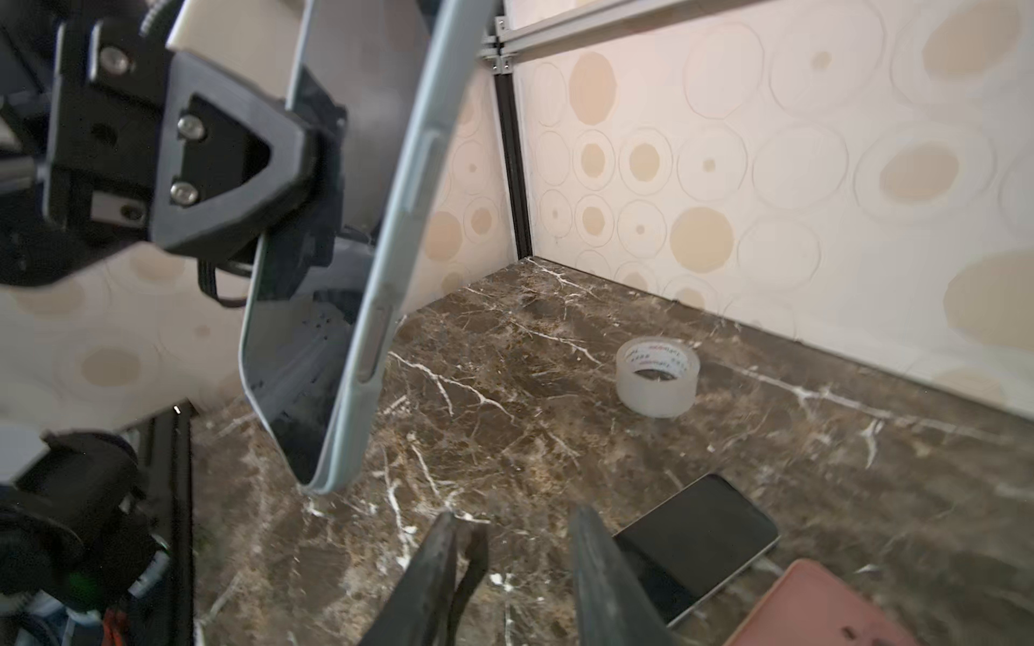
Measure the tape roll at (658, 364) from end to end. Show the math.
True size: about 10.3 cm
Edges: (657, 337), (657, 417)
Size in pixels = 417 - 337 = 80 px
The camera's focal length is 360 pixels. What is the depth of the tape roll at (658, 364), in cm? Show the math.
Distance = focal length * true size / size in pixels = 360 * 10.3 / 80 = 46.4 cm
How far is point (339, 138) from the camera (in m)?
0.101
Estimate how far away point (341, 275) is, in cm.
10.0
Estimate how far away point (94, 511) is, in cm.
28.9
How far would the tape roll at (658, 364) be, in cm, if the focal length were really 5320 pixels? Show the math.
Distance = focal length * true size / size in pixels = 5320 * 10.3 / 80 = 685.0 cm
